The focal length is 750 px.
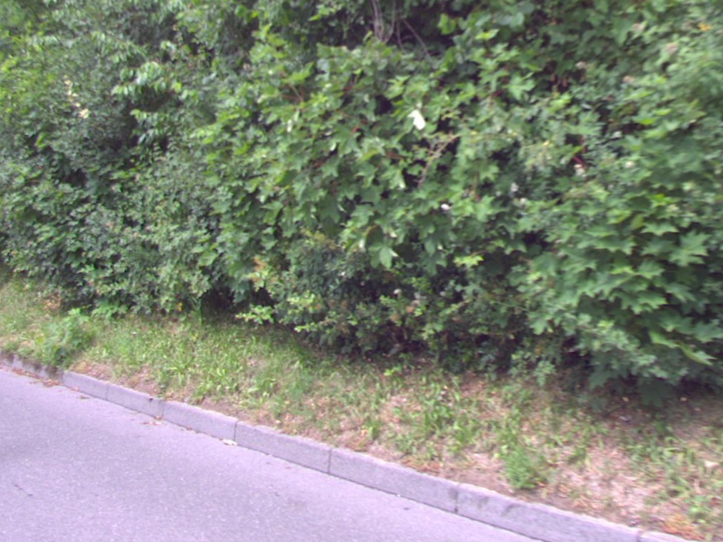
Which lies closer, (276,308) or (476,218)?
(476,218)

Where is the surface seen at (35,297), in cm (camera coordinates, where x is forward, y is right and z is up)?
(1019, -433, -33)

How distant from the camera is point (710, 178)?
311 centimetres

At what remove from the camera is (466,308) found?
191 inches

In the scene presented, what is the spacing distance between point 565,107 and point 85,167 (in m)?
5.81

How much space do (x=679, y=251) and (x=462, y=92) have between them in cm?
162

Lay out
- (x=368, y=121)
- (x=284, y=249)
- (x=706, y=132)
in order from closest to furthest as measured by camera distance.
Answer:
(x=706, y=132)
(x=368, y=121)
(x=284, y=249)

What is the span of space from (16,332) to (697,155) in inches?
319

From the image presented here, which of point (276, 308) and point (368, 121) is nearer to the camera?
point (368, 121)

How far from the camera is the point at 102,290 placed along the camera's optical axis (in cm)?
826

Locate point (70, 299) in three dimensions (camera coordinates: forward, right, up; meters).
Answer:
(8.76, -3.32, -0.31)

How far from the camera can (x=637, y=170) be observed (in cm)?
356

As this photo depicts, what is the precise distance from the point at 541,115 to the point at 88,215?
5.87m

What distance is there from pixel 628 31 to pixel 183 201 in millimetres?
4508

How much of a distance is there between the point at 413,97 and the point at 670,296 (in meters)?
2.14

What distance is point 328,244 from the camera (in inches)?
189

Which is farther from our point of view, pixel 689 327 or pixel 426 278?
pixel 426 278

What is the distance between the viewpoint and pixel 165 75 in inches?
279

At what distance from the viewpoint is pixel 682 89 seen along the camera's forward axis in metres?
3.59

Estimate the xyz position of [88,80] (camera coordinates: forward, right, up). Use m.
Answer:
(8.18, -2.97, 2.03)

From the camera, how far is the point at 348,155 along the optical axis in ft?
16.0

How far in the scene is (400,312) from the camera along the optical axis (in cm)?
524

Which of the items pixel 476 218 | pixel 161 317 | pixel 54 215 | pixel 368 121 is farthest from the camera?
pixel 54 215
